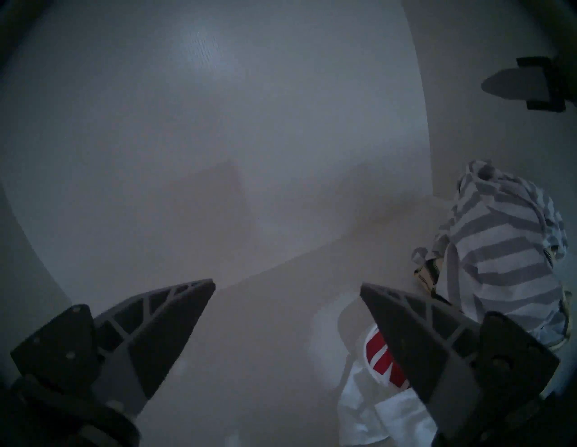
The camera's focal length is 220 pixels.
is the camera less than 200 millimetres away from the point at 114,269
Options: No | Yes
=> No
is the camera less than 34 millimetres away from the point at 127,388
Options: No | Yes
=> No
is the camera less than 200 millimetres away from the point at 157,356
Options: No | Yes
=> Yes
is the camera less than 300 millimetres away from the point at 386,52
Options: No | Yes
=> No
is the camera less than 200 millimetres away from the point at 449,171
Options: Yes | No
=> No
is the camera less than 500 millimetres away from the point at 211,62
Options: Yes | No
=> Yes
